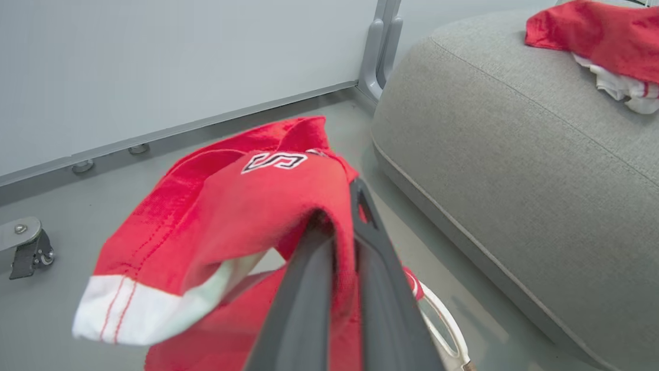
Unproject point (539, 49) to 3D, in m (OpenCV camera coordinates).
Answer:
(0.291, -0.188, 0.373)

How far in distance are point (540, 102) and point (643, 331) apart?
0.285 meters

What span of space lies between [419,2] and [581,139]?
1.879 ft

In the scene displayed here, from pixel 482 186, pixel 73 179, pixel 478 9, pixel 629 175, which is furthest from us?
pixel 478 9

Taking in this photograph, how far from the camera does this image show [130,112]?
495 millimetres

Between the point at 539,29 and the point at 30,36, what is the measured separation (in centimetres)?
68.3

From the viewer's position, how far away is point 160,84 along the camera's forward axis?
1.609ft

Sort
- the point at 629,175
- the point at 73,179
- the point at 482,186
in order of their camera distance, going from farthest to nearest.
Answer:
1. the point at 73,179
2. the point at 482,186
3. the point at 629,175

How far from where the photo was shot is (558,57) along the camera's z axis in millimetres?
363

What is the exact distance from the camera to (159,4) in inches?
15.92

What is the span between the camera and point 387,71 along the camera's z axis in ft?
2.566

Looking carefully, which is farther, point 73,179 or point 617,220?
point 73,179

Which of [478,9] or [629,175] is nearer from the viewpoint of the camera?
[629,175]

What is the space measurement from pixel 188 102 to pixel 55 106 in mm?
195

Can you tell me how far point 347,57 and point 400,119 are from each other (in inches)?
12.35

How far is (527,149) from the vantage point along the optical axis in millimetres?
337

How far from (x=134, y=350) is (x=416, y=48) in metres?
0.599

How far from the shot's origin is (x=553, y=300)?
0.378 m

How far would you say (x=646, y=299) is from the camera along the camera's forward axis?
289 mm

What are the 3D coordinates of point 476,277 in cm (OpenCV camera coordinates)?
(27.7, 17.2, 53.6)

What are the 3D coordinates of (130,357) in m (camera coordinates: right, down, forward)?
(-0.270, 0.234, 0.395)

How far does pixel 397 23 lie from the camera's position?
69.5 cm
